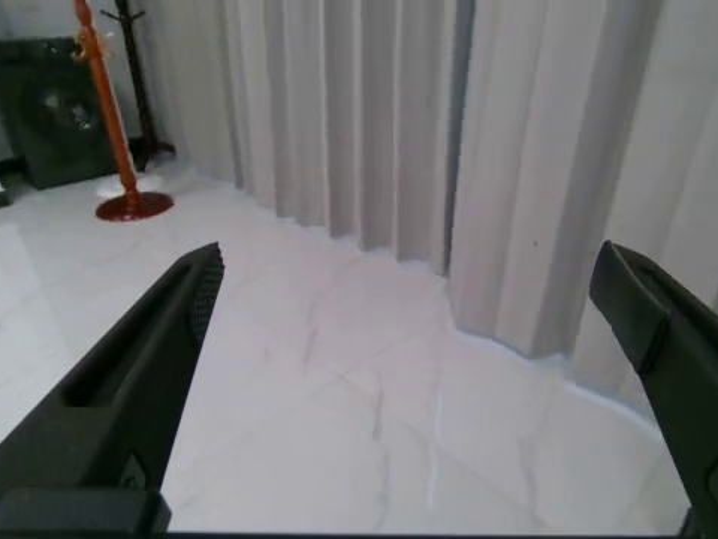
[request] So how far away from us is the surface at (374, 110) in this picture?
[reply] 182.3 centimetres.
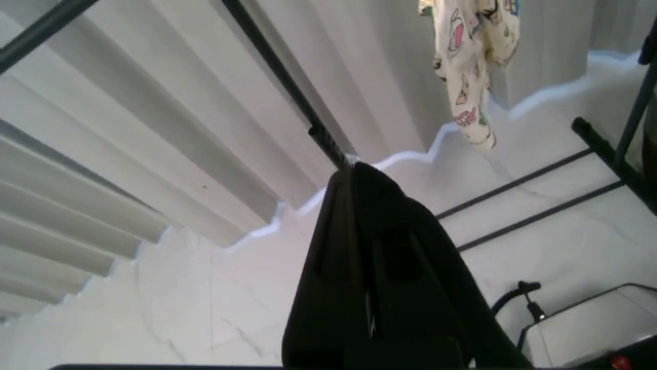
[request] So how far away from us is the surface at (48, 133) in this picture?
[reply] 99.7 centimetres.
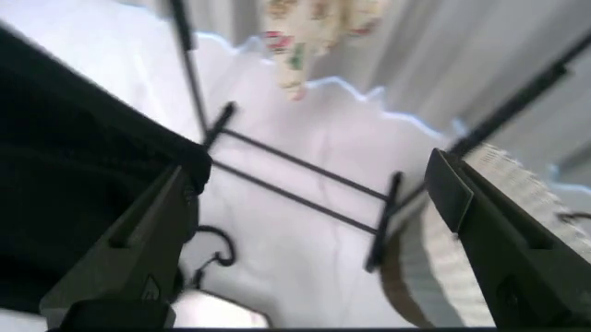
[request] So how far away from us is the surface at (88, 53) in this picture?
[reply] 121.8 centimetres.
